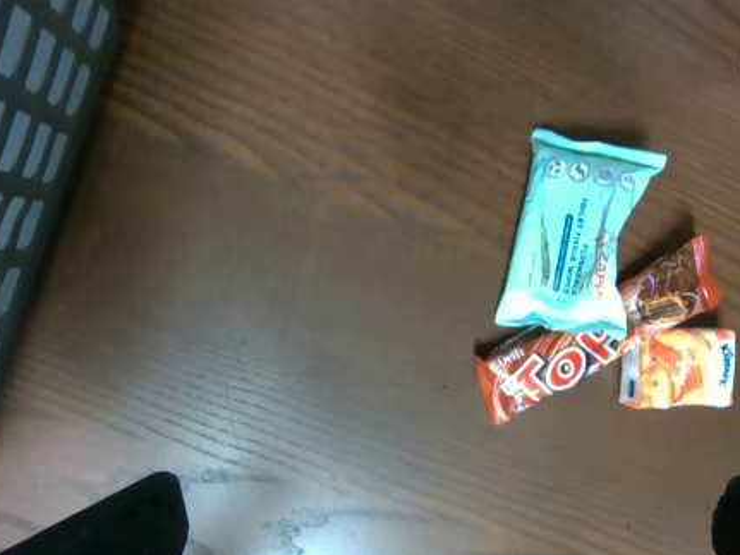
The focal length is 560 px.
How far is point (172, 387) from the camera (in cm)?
34.6
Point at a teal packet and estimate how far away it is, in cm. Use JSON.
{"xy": [589, 176], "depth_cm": 34.6}
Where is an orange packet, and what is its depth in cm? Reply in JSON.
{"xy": [677, 361], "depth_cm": 37.1}
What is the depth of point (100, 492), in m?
0.342
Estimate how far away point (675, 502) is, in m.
0.412
